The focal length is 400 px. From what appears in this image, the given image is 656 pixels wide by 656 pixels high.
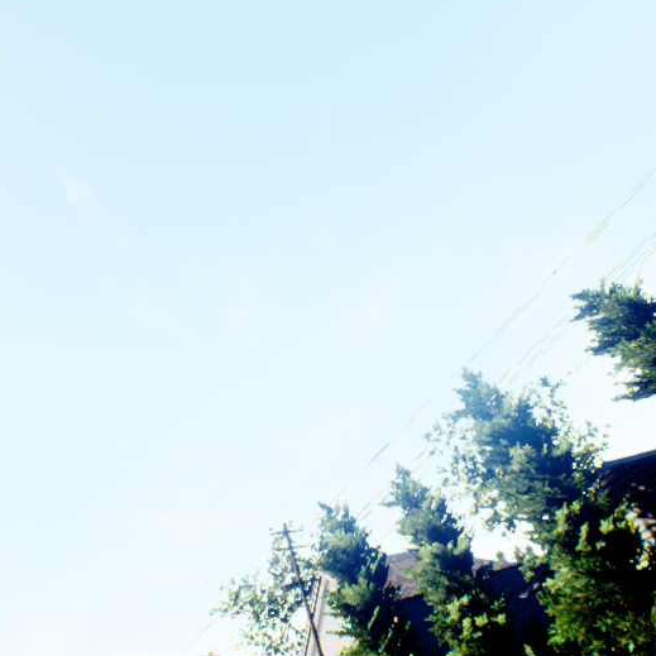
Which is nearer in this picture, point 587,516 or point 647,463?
point 587,516

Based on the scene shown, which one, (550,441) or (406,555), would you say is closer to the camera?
(550,441)

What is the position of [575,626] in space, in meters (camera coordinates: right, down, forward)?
(7.41, 8.90, 11.14)

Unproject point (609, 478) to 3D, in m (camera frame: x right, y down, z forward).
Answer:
(11.29, 6.04, 15.15)

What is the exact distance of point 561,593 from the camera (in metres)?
12.2

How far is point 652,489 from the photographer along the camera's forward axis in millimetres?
14021

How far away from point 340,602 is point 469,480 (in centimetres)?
2094

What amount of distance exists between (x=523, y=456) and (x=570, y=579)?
3.86 m

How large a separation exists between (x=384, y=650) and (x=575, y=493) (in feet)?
37.2

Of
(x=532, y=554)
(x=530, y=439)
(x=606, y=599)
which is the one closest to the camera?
(x=606, y=599)

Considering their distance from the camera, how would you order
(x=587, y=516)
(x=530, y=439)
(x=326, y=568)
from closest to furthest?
(x=587, y=516)
(x=530, y=439)
(x=326, y=568)

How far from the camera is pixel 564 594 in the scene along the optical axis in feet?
41.4

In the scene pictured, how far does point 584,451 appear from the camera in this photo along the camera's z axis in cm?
5709

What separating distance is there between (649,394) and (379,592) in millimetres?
14471

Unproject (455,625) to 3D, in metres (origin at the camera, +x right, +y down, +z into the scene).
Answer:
(4.78, 11.02, 14.11)

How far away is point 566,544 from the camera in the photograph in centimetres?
1189

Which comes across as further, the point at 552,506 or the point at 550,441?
the point at 550,441

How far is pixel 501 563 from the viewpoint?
103ft

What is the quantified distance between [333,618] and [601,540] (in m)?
21.8

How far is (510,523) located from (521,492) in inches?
953

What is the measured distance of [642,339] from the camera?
1131 centimetres

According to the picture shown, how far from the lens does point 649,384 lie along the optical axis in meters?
11.6

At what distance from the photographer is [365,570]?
19.2 metres
